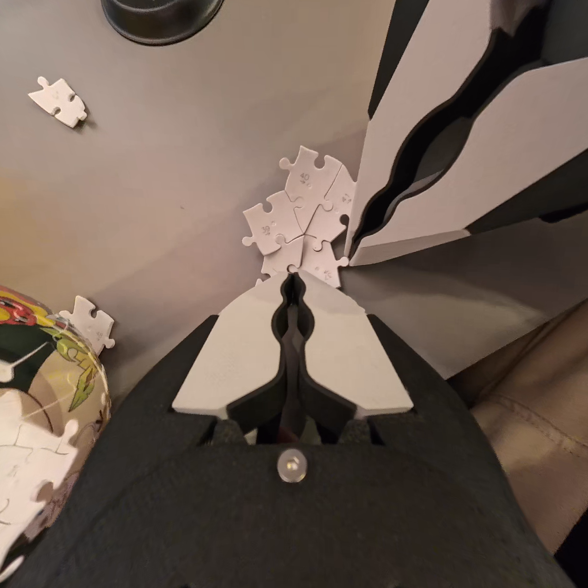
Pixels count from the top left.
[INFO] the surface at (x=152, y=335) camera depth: 15.0 cm.
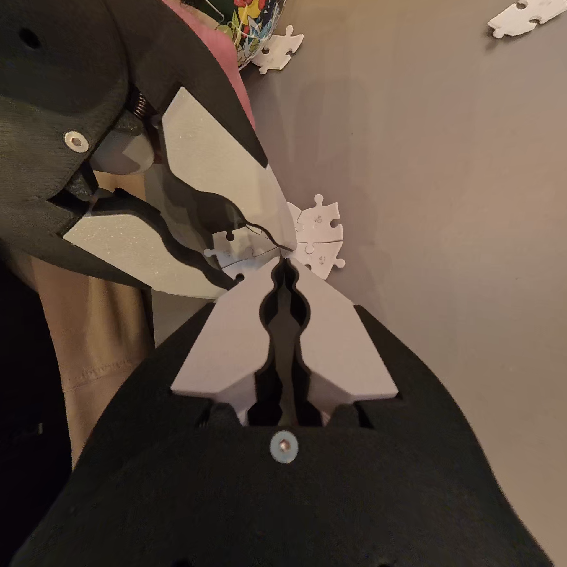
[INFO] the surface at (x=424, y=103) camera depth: 14.9 cm.
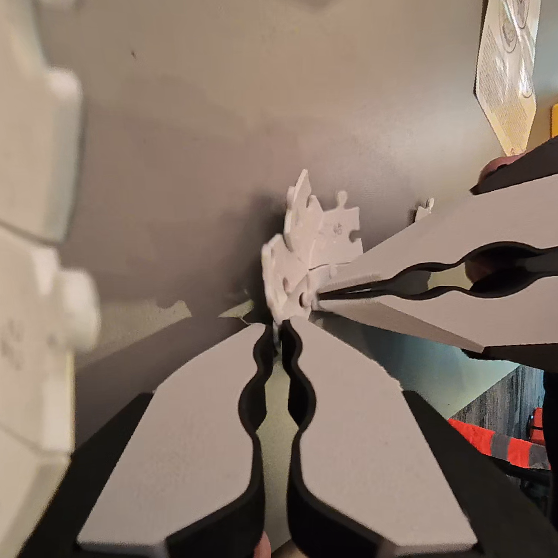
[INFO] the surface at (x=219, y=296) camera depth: 13.4 cm.
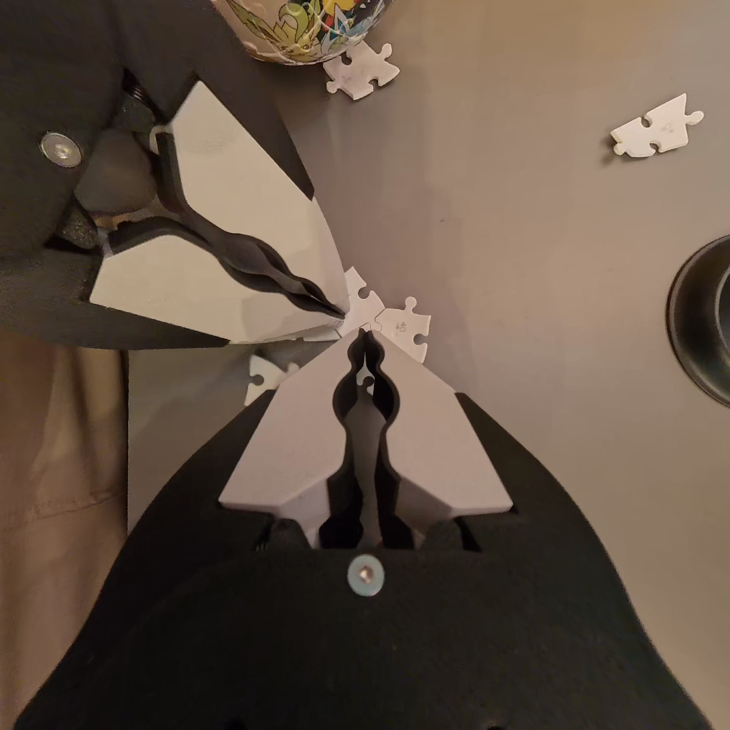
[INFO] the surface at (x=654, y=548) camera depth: 14.3 cm.
